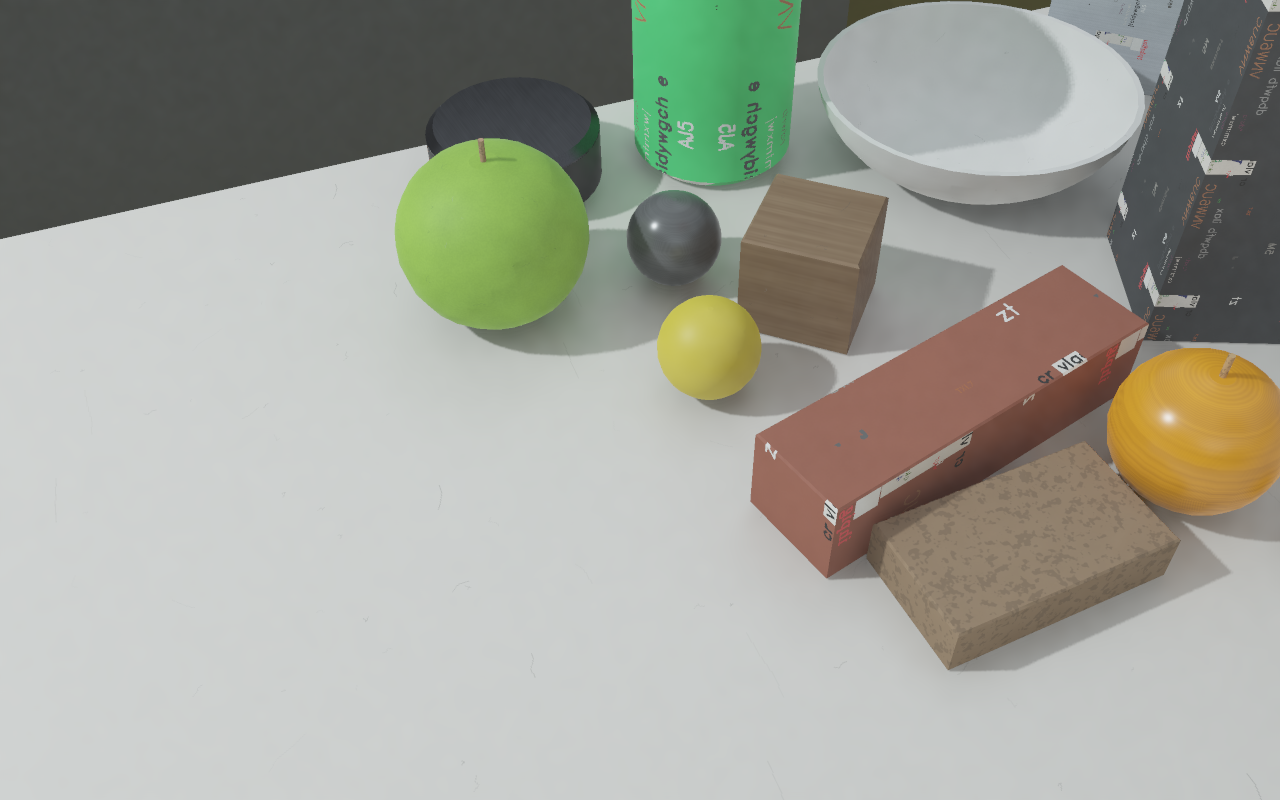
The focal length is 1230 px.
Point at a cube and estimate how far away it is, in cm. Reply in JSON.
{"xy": [811, 261], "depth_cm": 50.0}
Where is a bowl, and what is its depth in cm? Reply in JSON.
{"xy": [978, 100], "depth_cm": 65.3}
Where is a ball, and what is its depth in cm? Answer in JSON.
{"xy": [674, 237], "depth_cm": 53.1}
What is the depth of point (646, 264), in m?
0.54
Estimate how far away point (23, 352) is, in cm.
53.8
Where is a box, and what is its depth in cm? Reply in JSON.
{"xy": [1019, 552], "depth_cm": 42.8}
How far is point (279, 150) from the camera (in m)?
1.01
